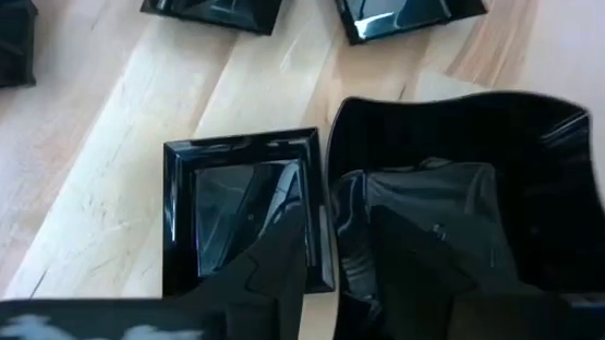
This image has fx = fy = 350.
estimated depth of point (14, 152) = 16.4cm
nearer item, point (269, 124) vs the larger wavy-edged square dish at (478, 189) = the larger wavy-edged square dish at (478, 189)
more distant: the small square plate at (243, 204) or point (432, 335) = the small square plate at (243, 204)
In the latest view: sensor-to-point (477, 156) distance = 13.9cm
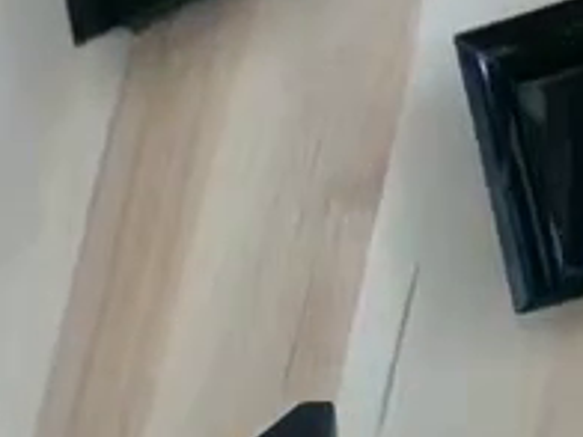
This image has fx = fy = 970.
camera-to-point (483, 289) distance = 20.2cm
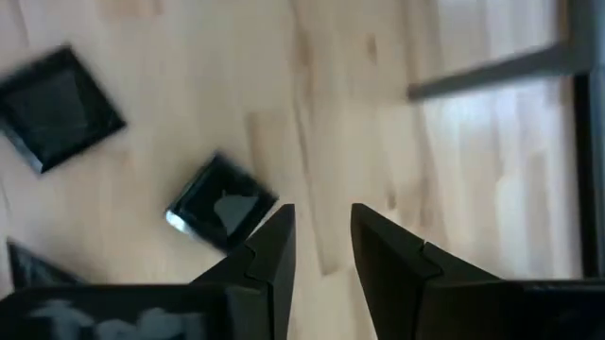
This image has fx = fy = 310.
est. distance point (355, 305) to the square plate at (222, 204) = 16.4cm
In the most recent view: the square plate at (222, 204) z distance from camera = 23.9cm
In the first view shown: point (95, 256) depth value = 15.0cm
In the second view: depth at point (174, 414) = 22.2cm
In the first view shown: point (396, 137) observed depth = 14.2cm
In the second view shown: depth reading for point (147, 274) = 23.7cm
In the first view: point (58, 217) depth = 15.5cm
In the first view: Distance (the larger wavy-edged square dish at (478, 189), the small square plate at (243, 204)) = 9.3cm
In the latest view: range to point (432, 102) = 30.8cm
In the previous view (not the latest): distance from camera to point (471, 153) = 21.3cm
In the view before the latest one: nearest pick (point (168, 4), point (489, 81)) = point (489, 81)
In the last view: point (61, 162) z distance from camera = 20.9cm
